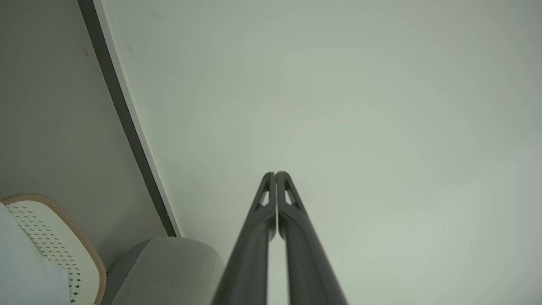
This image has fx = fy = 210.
Is the gap between the camera and pixel column 475, row 16 smaller than 20 centimetres?
[A] No
[B] Yes
A
Pixel column 171, row 50 and pixel column 467, row 159: which is further from the camera?
[A] pixel column 171, row 50
[B] pixel column 467, row 159
B
Work out whether pixel column 54, row 35 or pixel column 190, row 164 is the more distant one.
[A] pixel column 54, row 35
[B] pixel column 190, row 164
B
How far is pixel column 217, row 74 from where the picture was taken?
[A] 147.7 centimetres
[B] 57.9 centimetres
[C] 92.5 centimetres
B
How far back from the lens is pixel column 432, row 153?
[A] 19.5 centimetres
[B] 36.6 centimetres
[C] 128.2 centimetres
[D] 68.5 centimetres
D
how far pixel column 171, row 50 from pixel column 54, row 35
[A] 25.1 centimetres
[B] 12.6 centimetres
[C] 3.2 centimetres
[D] 6.3 centimetres
A
